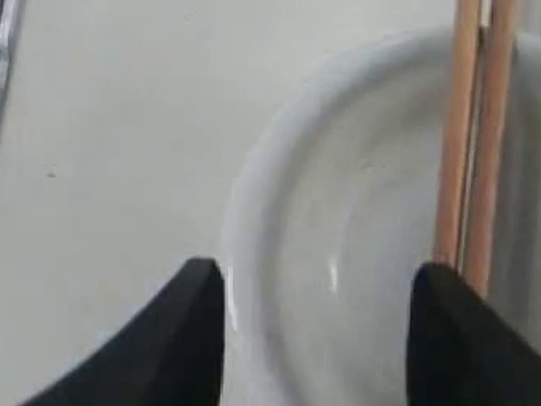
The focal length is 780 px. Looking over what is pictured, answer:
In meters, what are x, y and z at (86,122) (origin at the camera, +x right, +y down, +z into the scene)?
(-0.066, -0.029, 0.283)

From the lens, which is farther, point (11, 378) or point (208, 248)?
point (11, 378)

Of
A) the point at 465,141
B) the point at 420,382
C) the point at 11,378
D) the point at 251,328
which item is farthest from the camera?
the point at 11,378

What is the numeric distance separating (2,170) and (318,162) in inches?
5.20

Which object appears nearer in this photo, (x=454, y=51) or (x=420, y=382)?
(x=420, y=382)

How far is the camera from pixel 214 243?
0.270m

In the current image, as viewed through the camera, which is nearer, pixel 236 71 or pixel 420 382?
pixel 420 382

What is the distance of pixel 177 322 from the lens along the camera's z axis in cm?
9.6

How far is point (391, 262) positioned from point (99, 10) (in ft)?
0.448

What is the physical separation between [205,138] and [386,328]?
8.7 centimetres

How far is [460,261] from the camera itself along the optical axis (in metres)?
0.193

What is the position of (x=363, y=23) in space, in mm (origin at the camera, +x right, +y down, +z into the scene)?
(30, -58, 251)

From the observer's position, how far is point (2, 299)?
0.297 m

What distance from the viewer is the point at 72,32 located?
284 millimetres

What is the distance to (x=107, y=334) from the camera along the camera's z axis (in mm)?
284

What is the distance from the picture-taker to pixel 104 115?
0.923 ft

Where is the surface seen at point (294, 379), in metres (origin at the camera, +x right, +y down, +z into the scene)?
(0.007, 0.048, 0.222)

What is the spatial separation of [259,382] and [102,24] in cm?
14.1

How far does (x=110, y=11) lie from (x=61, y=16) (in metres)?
0.020

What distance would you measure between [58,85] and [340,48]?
0.106 m

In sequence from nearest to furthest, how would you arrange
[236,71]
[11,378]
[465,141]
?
[465,141] < [236,71] < [11,378]

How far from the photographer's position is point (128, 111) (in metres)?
0.278

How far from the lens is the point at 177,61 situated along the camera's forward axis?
272 mm
